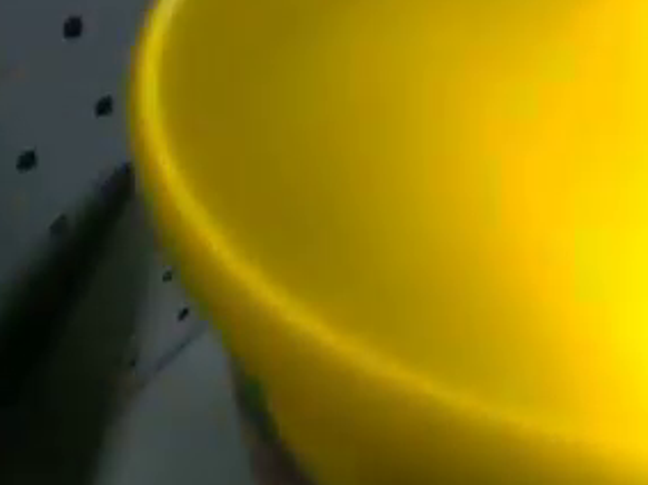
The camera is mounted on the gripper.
I'd like the distance from the camera to the spot at pixel (97, 28). Report lengths in cm.
20.2
I'd like the distance from the camera to the spot at pixel (30, 156). Report lengths in cm.
20.6
I'd like the distance from the camera to the spot at pixel (207, 399). Report lengths in cm.
27.3
I'd like the distance from the camera to the spot at pixel (204, 444). Report lengths in cm.
26.2
I'd like the distance from the camera to the spot at pixel (227, 479). Report lengths in cm.
25.4
I'd like the distance from the camera to the spot at pixel (1, 248). Report lengths in cm.
20.8
